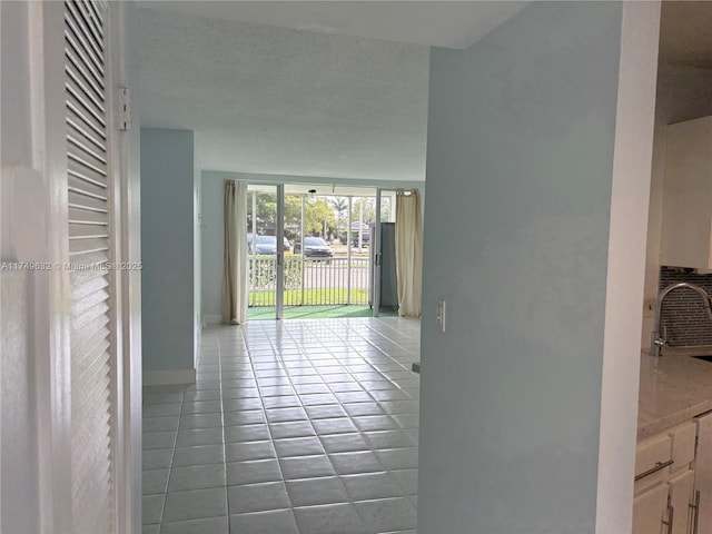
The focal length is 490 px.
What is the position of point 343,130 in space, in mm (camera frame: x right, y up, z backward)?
(-107, 1141, -4125)

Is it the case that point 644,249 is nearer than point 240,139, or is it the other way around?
point 644,249

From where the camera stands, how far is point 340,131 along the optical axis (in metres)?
4.17

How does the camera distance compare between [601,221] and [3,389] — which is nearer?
[3,389]

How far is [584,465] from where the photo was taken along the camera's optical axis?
1.14m

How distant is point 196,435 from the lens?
335cm

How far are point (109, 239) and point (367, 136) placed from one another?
3.57 meters

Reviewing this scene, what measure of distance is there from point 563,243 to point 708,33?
54.6 inches

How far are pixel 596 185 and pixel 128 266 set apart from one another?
1.07 meters

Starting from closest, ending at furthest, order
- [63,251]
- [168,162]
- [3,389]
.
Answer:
[3,389] → [63,251] → [168,162]

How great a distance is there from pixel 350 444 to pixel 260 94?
2317 millimetres

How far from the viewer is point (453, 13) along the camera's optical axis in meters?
1.35

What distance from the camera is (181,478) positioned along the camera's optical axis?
276cm

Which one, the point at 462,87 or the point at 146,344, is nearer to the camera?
the point at 462,87

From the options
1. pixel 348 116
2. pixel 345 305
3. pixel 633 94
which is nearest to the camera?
pixel 633 94

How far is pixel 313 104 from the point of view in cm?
330

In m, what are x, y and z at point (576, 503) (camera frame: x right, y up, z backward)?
(0.52, -0.56, -1.16)

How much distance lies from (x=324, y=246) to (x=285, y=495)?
6.76 m

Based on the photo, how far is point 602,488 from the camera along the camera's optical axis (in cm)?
111

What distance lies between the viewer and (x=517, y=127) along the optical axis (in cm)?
138

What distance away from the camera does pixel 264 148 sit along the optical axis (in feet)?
16.7

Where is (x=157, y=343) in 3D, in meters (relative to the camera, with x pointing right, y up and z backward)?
(-1.77, -0.68, -4.39)

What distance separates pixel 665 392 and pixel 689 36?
1.38 metres
